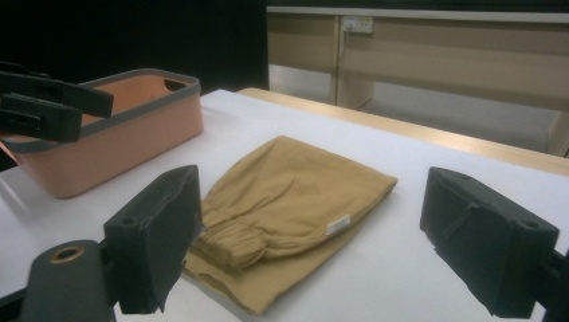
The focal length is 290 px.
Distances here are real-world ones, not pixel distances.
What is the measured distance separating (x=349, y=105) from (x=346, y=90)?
0.142 metres

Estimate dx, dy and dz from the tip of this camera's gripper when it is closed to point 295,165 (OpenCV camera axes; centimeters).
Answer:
(0.7, 0.0, 27.1)

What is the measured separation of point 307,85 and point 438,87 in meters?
1.355

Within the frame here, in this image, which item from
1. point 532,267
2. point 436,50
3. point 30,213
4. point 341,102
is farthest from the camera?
point 341,102

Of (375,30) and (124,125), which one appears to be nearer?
(124,125)

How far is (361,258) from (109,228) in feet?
0.845

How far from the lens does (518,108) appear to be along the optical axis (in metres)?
2.209

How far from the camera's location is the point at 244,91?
2.484ft

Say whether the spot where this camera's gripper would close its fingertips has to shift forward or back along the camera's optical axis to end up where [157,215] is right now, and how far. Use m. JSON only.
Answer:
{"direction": "back", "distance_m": 0.044}

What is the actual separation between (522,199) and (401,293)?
0.214m

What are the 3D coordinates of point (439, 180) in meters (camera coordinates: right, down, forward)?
(0.047, 0.006, 0.087)

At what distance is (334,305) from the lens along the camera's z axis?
0.242 metres

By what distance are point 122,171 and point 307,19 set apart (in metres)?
1.682

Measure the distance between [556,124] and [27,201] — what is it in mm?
2414

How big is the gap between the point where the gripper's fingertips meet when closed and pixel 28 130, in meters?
0.179

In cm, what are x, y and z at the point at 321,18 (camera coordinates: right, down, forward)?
(22.4, -85.7, 174.2)

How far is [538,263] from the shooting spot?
0.064 m

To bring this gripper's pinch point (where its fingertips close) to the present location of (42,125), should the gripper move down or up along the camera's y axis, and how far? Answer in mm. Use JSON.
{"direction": "up", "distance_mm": 28}

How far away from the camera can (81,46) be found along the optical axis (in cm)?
90.9

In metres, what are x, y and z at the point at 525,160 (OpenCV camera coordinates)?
(0.367, -0.001, 0.441)

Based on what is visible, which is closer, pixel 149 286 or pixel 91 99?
pixel 149 286

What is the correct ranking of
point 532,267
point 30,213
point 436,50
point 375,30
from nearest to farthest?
point 532,267, point 30,213, point 436,50, point 375,30

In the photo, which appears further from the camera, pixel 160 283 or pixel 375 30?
pixel 375 30

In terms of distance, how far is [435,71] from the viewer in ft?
5.096

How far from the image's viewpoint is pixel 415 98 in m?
2.401

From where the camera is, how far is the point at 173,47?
1154 mm

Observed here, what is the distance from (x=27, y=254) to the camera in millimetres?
301
